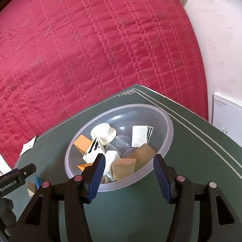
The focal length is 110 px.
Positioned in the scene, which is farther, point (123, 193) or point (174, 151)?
point (174, 151)

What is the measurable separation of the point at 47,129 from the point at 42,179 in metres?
0.388

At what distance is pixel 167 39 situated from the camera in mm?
465

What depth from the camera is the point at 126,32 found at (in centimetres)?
43.0

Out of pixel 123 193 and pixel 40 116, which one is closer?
pixel 123 193

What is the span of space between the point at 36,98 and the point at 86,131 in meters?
0.428

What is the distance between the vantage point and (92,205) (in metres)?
0.140

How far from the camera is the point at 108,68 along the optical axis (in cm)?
49.8

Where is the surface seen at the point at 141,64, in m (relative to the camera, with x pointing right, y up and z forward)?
(0.095, 0.280, 0.513)

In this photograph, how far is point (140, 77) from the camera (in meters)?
0.538

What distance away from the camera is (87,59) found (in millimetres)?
458

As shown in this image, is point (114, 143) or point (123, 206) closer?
point (123, 206)

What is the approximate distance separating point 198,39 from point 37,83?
0.980m

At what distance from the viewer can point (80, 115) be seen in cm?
49.0

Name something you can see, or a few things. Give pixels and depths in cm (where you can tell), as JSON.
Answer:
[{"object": "white cap", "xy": [103, 132], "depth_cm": 25.6}, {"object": "clear plastic bowl", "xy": [165, 119]}, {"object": "white wall panel", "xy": [234, 121]}]

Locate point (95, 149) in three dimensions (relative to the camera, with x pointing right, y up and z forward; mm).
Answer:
(-48, -52, 205)

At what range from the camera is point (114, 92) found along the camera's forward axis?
551mm

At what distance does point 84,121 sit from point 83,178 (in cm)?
36.1
